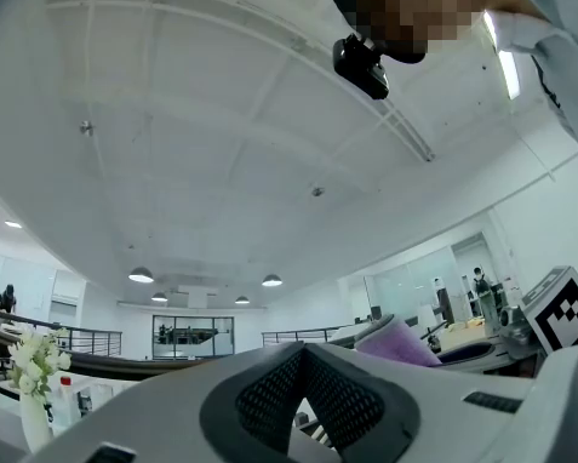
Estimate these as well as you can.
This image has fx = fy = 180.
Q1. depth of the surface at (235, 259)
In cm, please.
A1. 559.4 centimeters

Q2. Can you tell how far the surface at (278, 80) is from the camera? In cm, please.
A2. 184.4 centimeters

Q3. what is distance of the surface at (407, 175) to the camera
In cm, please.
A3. 294.6 centimeters

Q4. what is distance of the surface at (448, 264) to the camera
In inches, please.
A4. 135.9 inches

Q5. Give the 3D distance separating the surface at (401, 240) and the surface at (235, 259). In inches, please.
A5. 181.8 inches

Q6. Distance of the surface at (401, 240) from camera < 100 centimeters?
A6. no

